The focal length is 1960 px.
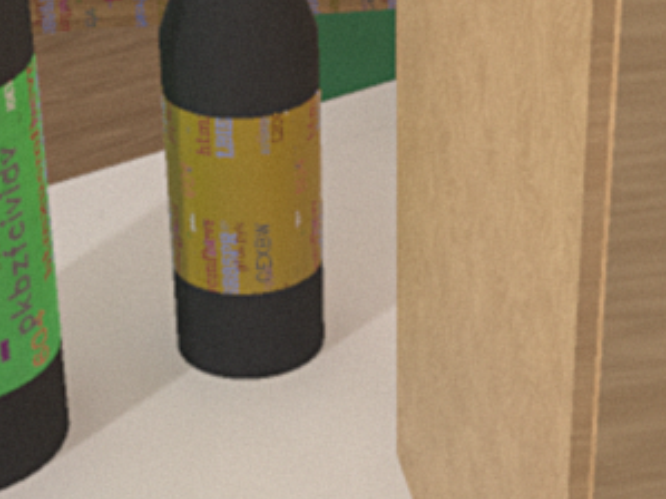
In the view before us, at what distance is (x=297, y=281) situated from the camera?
77.5 centimetres

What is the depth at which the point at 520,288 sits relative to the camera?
1.694ft

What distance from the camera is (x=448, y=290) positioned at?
612 mm

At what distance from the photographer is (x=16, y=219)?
27.15 inches

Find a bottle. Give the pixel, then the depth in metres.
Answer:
(241, 108), 0.730 metres
